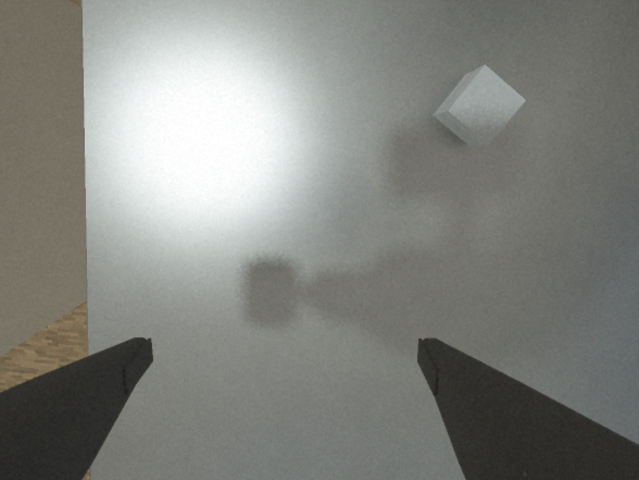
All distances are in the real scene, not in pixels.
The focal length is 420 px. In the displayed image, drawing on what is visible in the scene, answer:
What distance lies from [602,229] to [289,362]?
198 millimetres

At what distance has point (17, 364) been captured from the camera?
1.228 m

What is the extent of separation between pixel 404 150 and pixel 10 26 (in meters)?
0.623

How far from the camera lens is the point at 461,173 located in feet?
0.772

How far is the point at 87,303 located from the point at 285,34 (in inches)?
7.55

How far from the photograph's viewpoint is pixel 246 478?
0.898 ft

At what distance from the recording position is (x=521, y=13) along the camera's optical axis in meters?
0.219

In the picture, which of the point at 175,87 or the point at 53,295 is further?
the point at 53,295

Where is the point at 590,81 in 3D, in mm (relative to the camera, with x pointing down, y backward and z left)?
(-85, -226, -145)

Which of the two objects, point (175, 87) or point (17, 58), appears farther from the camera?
point (17, 58)

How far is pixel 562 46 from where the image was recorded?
0.729ft

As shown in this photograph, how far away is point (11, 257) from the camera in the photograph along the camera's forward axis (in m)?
0.605

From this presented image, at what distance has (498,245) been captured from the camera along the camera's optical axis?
0.800ft

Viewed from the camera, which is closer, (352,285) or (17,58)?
(352,285)

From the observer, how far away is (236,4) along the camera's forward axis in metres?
0.216

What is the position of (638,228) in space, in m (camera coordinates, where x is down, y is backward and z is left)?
(-0.007, -0.243, -0.182)

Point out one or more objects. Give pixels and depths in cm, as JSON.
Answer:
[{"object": "cube", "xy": [479, 107], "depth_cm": 20.3}]

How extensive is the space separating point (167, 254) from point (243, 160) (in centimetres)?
7.1
